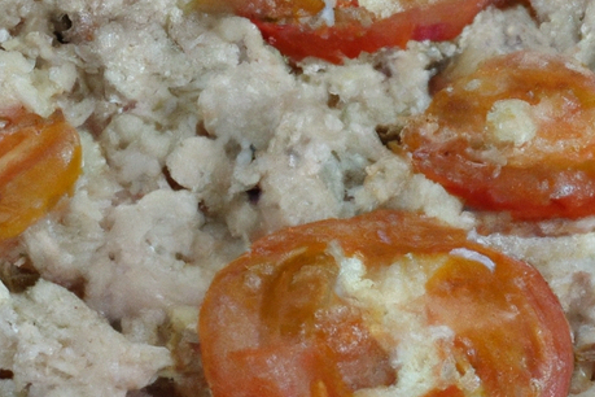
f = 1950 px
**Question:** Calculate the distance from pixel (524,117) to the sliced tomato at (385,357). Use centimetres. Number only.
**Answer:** 5.7

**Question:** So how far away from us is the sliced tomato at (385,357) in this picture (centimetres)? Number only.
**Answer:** 28.4

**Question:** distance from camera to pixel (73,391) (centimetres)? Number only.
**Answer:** 29.1

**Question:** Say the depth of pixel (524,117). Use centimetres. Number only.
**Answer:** 32.1

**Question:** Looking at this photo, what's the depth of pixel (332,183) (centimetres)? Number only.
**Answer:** 31.5

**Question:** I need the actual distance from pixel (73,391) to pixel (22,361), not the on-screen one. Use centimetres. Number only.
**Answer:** 0.9

